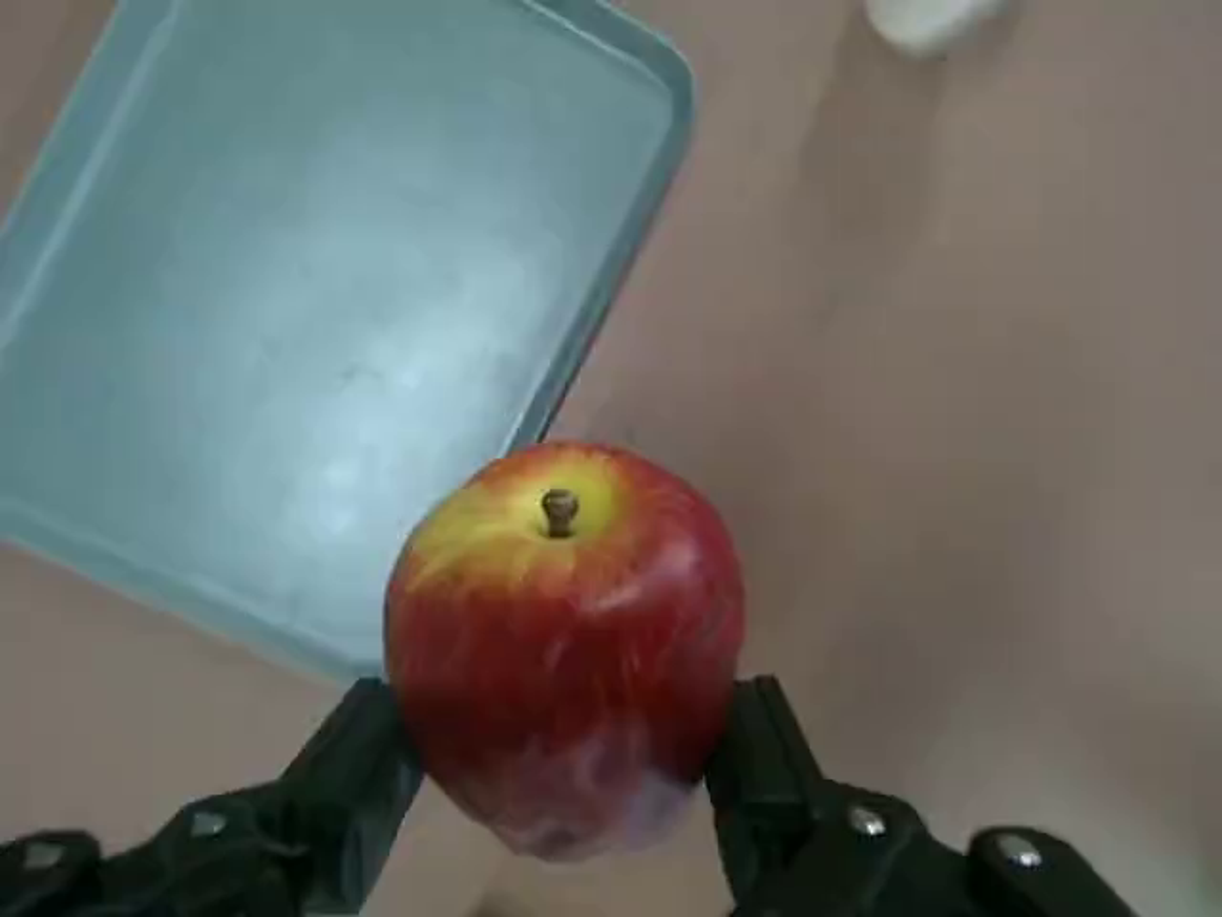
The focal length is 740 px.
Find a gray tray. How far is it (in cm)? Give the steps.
Location: (319, 239)
Edges: (46, 145), (558, 398)
Size in pixels = sqrt((558 - 46)**2 + (398 - 145)**2) = 571 px
Real size ~ 25.9 cm
Depth = focal length * real size / size in pixels = 740 * 25.9 / 571 = 33.6 cm
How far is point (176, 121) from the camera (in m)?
0.341
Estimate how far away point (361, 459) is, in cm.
35.9
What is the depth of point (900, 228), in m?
0.392
